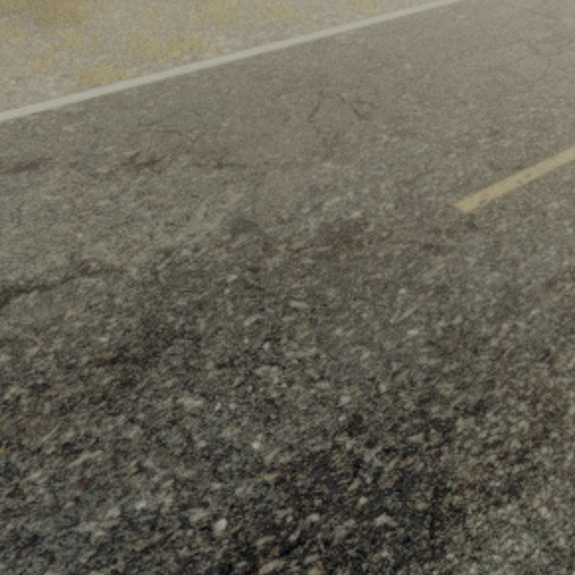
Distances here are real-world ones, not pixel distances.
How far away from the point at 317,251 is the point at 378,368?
144cm

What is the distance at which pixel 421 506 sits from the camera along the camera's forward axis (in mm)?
4486

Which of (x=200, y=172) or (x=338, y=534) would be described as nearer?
(x=338, y=534)

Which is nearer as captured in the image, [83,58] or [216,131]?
[216,131]

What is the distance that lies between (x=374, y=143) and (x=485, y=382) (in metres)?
3.36

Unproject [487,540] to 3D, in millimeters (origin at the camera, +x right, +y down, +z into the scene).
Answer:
(1475, 1883, 4311)

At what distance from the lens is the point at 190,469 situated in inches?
184

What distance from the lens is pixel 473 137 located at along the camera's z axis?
7712 millimetres

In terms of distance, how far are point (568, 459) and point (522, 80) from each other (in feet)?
19.0

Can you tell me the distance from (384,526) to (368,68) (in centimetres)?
624

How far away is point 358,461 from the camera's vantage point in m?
4.73

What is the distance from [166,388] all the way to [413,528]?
2207 mm

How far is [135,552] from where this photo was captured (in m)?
4.25

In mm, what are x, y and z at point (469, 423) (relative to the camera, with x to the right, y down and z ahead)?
(1506, 1128, 4983)

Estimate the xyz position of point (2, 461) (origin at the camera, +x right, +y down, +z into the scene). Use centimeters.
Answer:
(-194, 125, 471)

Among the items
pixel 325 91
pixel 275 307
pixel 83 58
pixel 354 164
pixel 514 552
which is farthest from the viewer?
pixel 83 58

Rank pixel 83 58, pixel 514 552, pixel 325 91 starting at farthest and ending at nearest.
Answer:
pixel 83 58, pixel 325 91, pixel 514 552

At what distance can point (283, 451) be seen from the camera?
4.78 meters

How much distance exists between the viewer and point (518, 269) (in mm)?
6213

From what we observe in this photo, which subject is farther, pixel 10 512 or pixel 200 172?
pixel 200 172

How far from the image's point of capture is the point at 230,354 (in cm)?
539

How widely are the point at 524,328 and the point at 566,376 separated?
0.61 m

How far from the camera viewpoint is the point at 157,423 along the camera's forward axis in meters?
4.93
